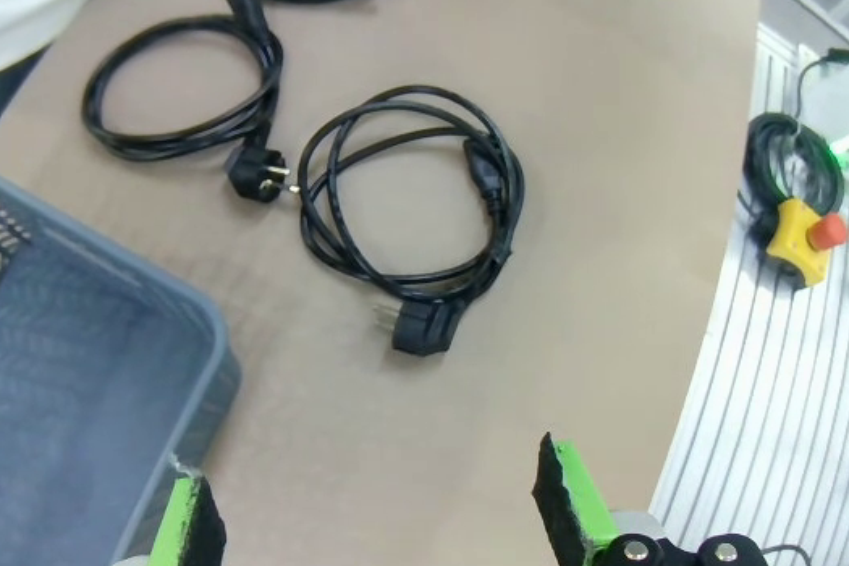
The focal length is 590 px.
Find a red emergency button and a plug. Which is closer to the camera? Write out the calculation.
Red emergency button: at (830, 233), depth ≈ 50.6 cm
Plug: at (424, 327), depth ≈ 36.7 cm
Compare the depths: 36.7 < 50.6
Closer to the camera: plug
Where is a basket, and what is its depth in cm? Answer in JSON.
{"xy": [50, 375], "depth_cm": 36.4}
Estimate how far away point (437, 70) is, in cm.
43.7
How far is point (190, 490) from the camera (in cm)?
12.4
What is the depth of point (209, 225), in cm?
39.7
